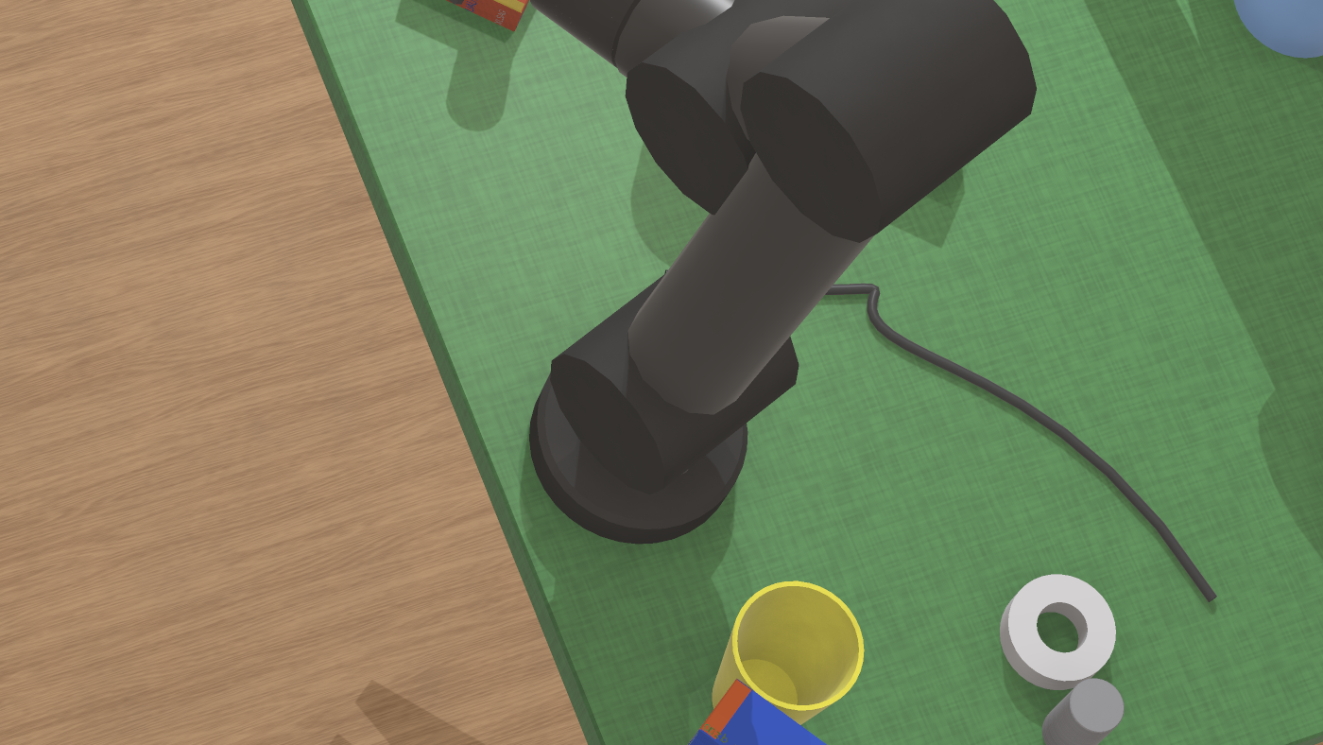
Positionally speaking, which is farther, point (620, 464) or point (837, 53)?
point (620, 464)

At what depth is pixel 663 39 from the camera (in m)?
2.238

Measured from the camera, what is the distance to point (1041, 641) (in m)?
2.585

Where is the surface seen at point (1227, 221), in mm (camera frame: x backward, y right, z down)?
(-2737, 361, -96)

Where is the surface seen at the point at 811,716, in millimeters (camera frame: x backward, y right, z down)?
(-2474, 87, 198)

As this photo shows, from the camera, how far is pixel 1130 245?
2.716 m

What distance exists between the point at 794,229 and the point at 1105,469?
1.761 feet

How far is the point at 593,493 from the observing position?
2.543m

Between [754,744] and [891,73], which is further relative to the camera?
[754,744]

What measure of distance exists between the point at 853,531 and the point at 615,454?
0.646 ft

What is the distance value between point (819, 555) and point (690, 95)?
0.474 m

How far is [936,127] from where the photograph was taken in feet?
6.726

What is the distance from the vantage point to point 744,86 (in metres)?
2.081

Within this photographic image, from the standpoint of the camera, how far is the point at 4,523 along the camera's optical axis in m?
3.440

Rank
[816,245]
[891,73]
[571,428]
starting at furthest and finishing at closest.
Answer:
[571,428], [816,245], [891,73]

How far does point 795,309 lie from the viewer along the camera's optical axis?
2.277 metres

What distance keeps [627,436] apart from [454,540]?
3.532ft
